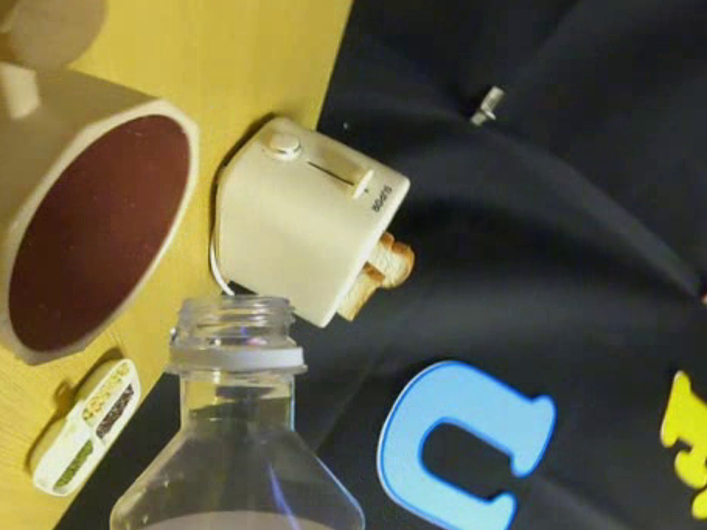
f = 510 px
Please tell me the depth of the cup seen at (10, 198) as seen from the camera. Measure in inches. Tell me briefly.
Estimated at 3 inches.
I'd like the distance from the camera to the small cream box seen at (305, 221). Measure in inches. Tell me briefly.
Its depth is about 19 inches.
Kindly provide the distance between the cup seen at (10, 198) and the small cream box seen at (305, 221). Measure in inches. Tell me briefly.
Best guess: 16 inches.
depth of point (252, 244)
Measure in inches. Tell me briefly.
Around 20 inches.
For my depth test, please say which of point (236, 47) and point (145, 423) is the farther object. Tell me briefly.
Point (145, 423) is the farther one.
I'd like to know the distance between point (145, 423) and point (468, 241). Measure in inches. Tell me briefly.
Close to 28 inches.
